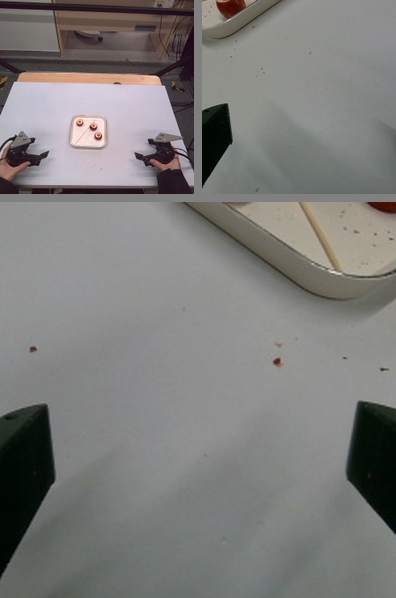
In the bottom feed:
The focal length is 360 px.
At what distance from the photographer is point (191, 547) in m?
0.109

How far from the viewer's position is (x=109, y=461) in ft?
0.392

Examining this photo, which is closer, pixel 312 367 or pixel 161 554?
pixel 161 554

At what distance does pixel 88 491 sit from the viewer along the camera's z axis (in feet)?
0.371

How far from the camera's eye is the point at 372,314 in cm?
18.1

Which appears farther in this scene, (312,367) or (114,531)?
(312,367)

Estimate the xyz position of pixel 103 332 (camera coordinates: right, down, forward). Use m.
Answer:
(-0.041, -0.029, 0.150)

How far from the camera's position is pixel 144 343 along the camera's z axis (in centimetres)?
15.1

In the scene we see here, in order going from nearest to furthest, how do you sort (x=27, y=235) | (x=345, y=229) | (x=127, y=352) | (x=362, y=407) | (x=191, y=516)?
(x=362, y=407)
(x=191, y=516)
(x=127, y=352)
(x=27, y=235)
(x=345, y=229)

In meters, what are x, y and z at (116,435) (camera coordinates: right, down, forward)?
(-0.029, 0.013, 0.125)

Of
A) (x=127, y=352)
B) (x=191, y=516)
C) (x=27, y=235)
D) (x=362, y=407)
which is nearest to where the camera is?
(x=362, y=407)

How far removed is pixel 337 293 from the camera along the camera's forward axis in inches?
6.94

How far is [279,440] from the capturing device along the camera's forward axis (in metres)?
0.134

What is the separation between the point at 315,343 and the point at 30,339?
0.124 m

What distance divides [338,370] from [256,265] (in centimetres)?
7.2

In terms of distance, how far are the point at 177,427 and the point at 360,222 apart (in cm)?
17.9

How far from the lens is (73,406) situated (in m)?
0.129

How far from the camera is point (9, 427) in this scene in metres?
0.075

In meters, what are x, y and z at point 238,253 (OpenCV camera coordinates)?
(0.021, -0.078, 0.193)

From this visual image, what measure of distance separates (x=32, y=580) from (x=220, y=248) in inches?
6.85

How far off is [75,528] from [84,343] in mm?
75

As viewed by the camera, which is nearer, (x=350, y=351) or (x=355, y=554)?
(x=355, y=554)
